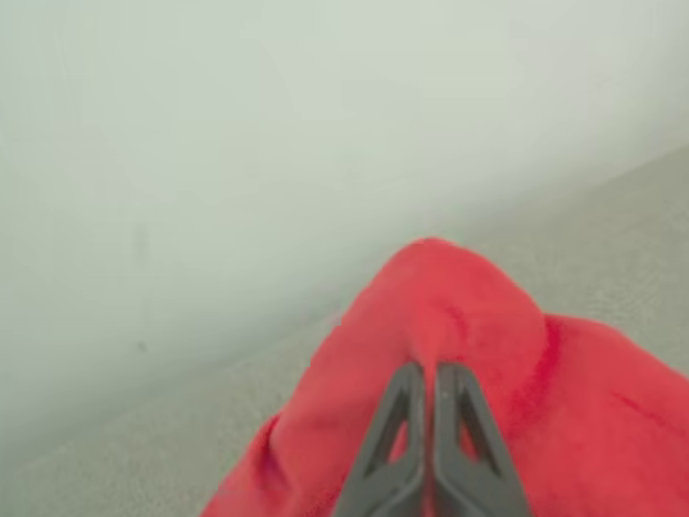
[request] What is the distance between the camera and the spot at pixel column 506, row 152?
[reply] 550 mm
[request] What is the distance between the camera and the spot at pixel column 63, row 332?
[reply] 436 mm
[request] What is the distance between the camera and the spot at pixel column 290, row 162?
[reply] 450 mm
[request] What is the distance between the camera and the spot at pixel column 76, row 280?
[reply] 421 mm
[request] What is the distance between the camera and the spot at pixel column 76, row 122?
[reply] 372 mm
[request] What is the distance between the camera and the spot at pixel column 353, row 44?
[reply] 425 mm
